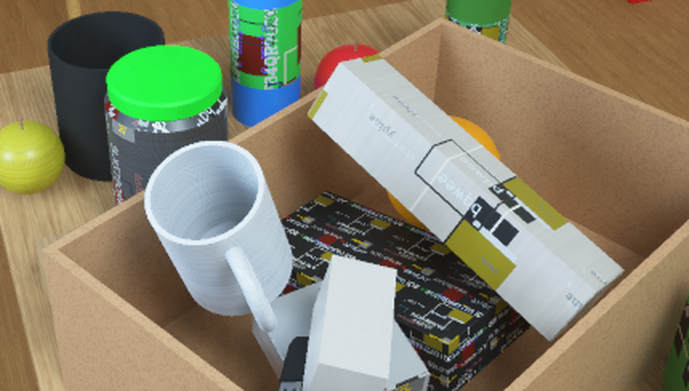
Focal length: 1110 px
<question>How far would I have to move to get from the plug @ (294,370) to point (590,297) in a straight line? Roughly is fine.</question>
<answer>17cm.</answer>
<question>Find the distance between point (673,95) and the camera. Roughly is fine.</question>
<answer>231cm.</answer>
<question>Check whether the distance from the camera to point (316,29) is below 200cm. (yes/no)</question>
<answer>Yes.</answer>
<question>For this image, is the camera closer to the mug @ (212,207) or not, when compared with the block @ (350,343)? (yes/no)</question>
<answer>No.</answer>
<question>Which one is deeper in the image, point (457,175) or point (346,220)?</question>
<answer>Point (346,220).</answer>
<question>Find which of the box @ (463,194) and point (286,42) lies farther from the camera.</question>
<answer>Point (286,42).</answer>
